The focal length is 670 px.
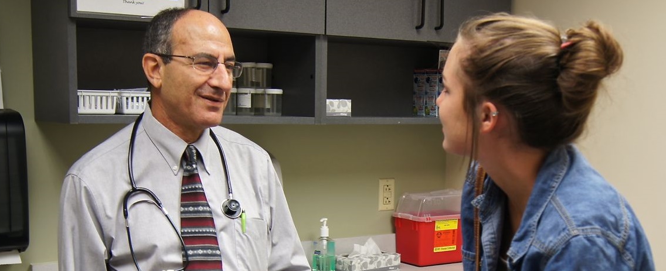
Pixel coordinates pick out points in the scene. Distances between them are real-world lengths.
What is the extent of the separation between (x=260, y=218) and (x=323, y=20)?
2.67 feet

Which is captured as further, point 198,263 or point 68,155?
point 68,155

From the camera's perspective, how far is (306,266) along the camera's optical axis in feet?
6.10

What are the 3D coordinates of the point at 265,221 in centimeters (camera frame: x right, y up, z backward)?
(-18, -23, -177)

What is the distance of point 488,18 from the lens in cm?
114

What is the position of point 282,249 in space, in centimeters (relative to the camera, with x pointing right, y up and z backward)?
(-14, -31, -183)

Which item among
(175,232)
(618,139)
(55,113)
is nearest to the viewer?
(175,232)

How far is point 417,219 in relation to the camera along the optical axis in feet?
8.89

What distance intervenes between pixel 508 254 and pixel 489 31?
1.21 ft

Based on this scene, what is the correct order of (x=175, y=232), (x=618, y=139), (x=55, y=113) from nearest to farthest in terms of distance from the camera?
(x=175, y=232) < (x=55, y=113) < (x=618, y=139)

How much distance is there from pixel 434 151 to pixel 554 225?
195 centimetres

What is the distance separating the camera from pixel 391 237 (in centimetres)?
285

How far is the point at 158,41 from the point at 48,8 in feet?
1.79

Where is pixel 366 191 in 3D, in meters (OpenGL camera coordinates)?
(0.14, -0.23, -2.80)

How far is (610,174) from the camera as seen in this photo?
2.39 metres

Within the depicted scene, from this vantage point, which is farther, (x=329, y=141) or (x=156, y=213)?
(x=329, y=141)

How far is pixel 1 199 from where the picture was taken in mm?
1919

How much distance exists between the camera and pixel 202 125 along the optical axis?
166 centimetres

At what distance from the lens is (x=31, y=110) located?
7.06 ft

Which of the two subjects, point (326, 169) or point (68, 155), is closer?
point (68, 155)

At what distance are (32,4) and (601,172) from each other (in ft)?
6.68

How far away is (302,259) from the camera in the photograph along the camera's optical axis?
186 cm

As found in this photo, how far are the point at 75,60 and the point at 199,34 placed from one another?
17.8 inches
